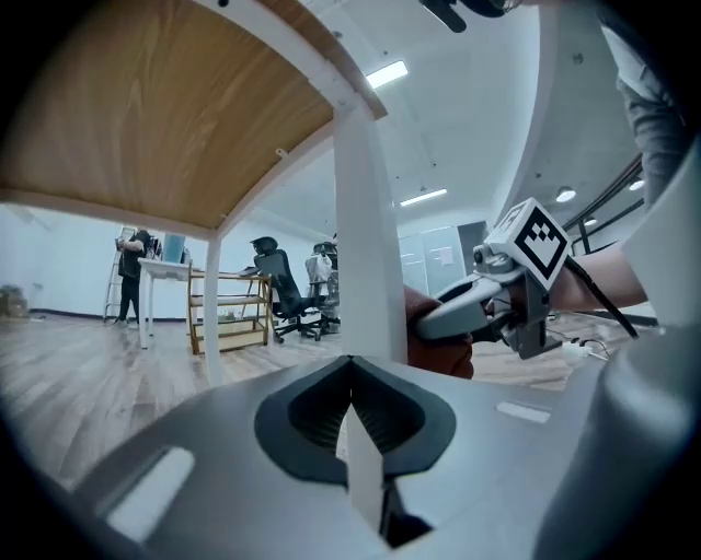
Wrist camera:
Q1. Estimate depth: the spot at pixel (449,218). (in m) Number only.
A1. 4.397

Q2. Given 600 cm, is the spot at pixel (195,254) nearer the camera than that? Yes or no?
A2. yes

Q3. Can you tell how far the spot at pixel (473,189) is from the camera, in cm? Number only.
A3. 405.3

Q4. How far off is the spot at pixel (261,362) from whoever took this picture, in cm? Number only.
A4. 98.2

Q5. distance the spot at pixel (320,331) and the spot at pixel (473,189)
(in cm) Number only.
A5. 579.7

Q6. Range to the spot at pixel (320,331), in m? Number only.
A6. 2.015

